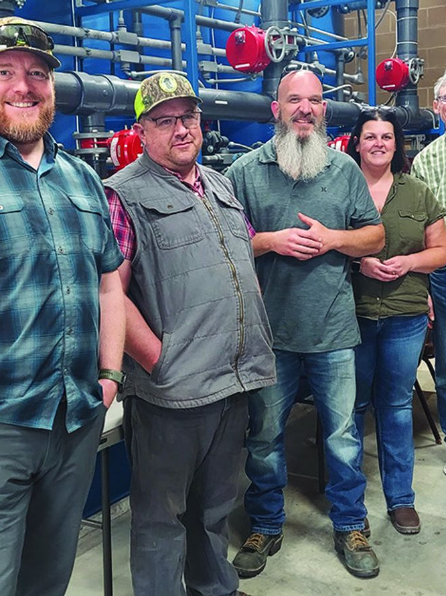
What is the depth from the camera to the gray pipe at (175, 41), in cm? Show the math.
Edges: (174, 17), (178, 70)
Physical size across the view ≈ 26.1 cm
Size in the image = √((178 - 174)² + (70 - 17)²) = 53 px
Focal length ≈ 810 px
Distance from the camera = focal length · physical size / size in the image = 810 · 26.1 / 53 = 398.9 cm
